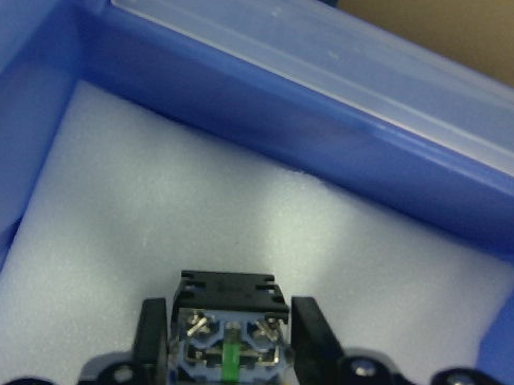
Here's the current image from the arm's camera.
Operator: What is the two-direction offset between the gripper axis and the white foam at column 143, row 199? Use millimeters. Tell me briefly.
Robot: Shift 28mm left and 39mm up.
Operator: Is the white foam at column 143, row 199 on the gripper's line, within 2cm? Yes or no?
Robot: no
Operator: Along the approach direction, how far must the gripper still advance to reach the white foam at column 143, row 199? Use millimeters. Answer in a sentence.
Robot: The white foam at column 143, row 199 lies ahead of the gripper tips, along the gripper axis, by 14mm.
